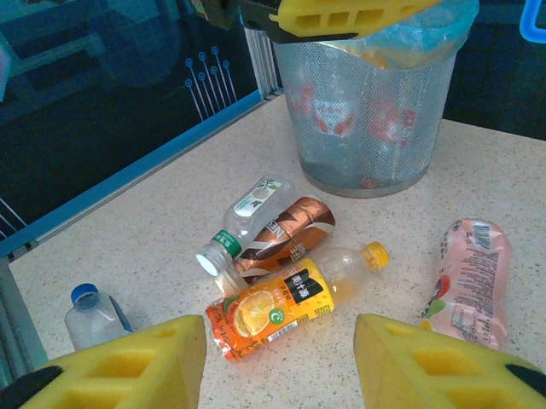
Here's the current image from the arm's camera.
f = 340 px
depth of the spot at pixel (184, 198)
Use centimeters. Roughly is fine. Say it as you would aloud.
Fifty-eight centimetres
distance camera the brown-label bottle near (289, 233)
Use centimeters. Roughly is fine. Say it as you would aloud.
Forty centimetres
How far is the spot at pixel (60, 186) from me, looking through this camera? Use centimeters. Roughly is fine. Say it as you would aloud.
Sixty-five centimetres
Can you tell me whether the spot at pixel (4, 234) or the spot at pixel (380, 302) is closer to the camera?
The spot at pixel (380, 302)
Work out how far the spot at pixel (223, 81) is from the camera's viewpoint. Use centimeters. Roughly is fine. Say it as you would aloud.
Eighty-one centimetres
